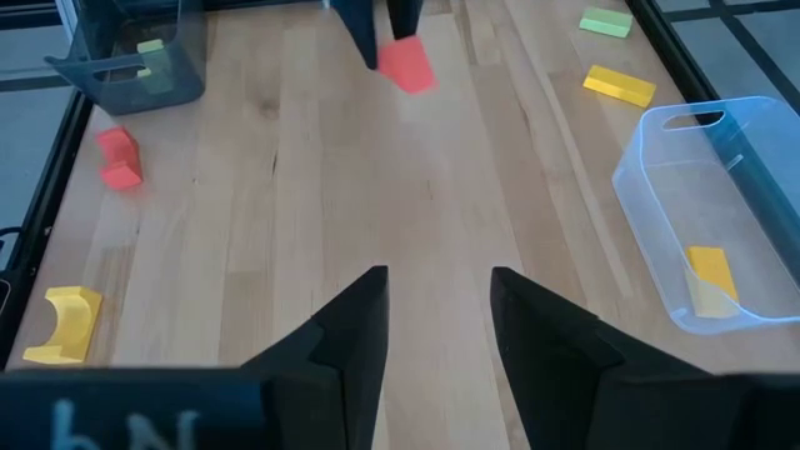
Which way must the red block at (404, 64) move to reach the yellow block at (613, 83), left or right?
right
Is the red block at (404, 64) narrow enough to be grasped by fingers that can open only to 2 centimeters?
no
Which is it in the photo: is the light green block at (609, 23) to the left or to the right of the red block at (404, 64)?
right
